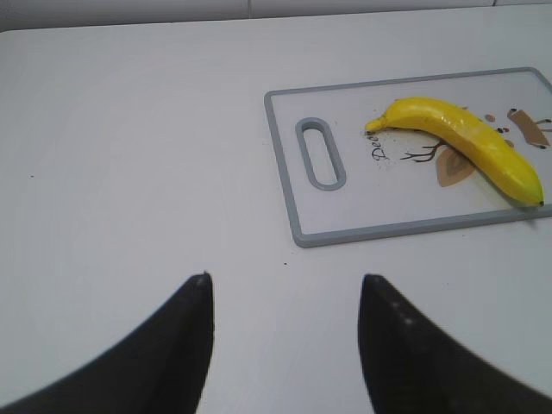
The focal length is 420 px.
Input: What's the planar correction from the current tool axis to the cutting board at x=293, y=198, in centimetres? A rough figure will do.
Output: 1cm right, then 8cm down
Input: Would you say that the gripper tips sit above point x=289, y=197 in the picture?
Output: no
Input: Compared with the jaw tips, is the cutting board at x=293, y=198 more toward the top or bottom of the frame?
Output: top
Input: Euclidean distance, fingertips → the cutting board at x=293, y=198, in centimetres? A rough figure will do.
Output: approx 30cm
